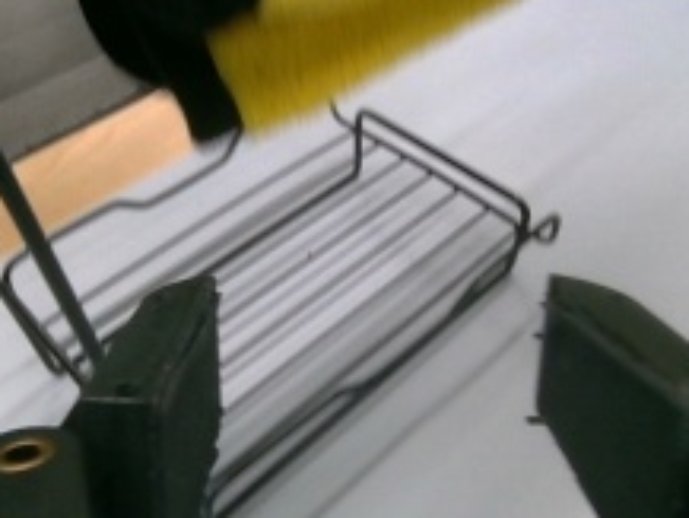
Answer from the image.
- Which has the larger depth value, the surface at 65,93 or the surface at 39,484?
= surface at 65,93
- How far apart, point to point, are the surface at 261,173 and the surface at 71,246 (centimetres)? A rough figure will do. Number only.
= 11
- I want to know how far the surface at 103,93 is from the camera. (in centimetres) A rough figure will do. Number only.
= 154
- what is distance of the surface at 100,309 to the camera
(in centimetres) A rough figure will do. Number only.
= 33
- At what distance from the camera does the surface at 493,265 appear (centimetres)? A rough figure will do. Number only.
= 35
